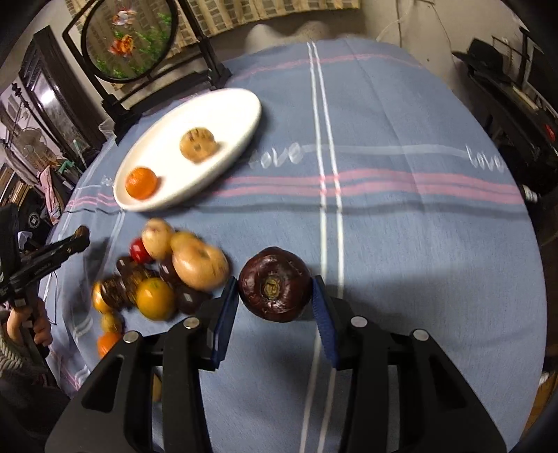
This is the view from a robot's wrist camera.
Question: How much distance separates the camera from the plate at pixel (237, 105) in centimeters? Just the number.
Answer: 29.2

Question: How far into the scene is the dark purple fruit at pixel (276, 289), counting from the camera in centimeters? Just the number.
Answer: 10.7

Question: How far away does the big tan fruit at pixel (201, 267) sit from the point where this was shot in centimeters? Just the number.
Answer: 15.4

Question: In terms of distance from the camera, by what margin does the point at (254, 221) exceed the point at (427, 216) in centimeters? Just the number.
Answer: 5.5

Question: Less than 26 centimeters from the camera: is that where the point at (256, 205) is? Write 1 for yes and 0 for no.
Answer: 1

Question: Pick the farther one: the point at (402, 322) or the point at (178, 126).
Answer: point at (178, 126)

